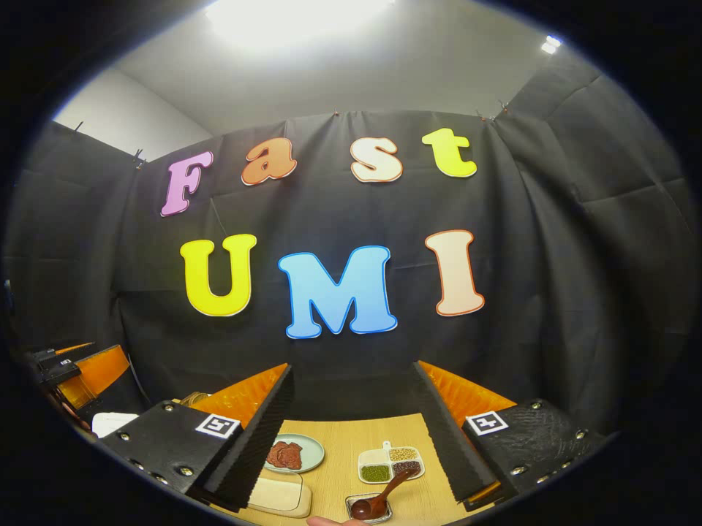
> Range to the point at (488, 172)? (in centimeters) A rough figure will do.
75cm.
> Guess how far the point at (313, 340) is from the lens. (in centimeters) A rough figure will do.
Around 67cm.
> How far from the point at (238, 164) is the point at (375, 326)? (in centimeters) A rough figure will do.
Straight line: 87cm.
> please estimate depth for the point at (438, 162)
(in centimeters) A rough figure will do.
78cm or so.
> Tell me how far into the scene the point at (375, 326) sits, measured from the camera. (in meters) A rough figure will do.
0.67m or so.
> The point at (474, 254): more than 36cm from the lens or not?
Yes
